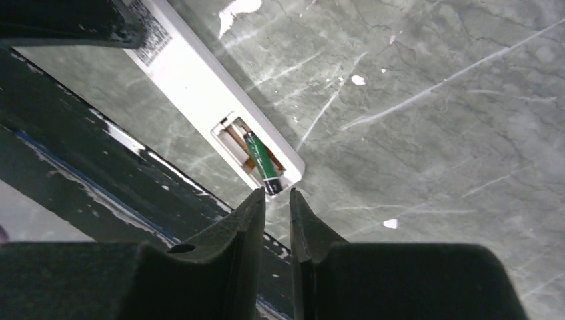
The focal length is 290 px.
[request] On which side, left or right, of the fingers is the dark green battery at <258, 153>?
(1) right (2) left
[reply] (2) left
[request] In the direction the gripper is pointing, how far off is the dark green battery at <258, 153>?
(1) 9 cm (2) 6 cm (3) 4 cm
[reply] (3) 4 cm
